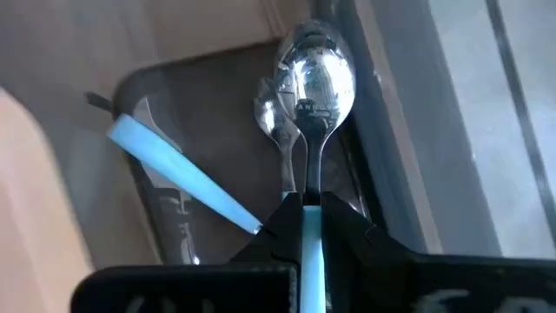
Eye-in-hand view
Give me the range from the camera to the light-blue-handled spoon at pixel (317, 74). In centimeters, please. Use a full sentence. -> The light-blue-handled spoon at pixel (317, 74) is at a depth of 10.9cm.
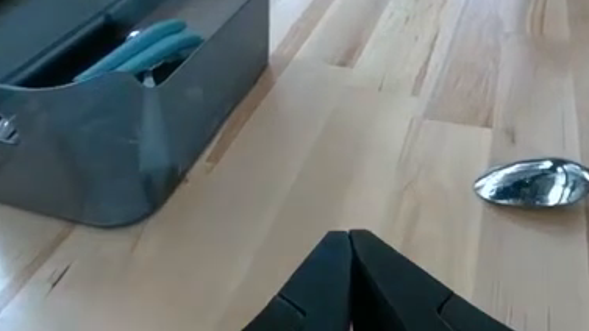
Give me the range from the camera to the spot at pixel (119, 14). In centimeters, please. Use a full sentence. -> The spot at pixel (119, 14) is at a depth of 37.2cm.
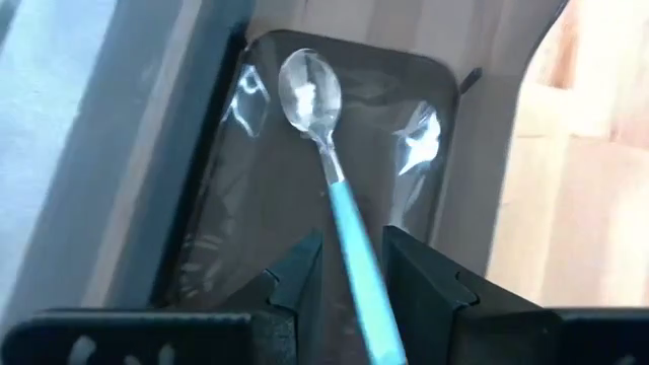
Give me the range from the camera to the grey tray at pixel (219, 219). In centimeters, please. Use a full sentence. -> The grey tray at pixel (219, 219) is at a depth of 16.9cm.
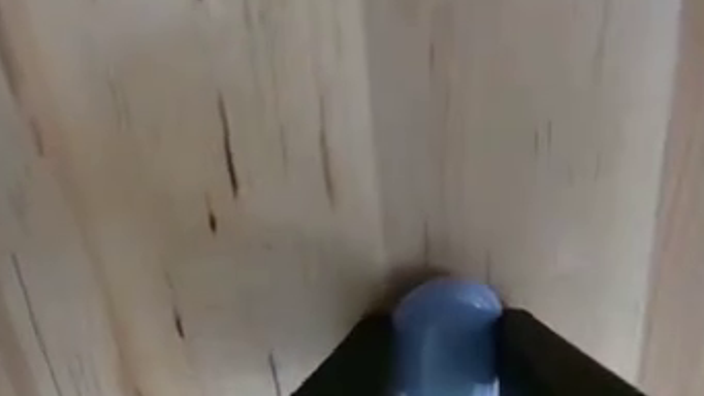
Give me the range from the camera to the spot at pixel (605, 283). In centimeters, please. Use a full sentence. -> The spot at pixel (605, 283) is at a depth of 11.4cm.
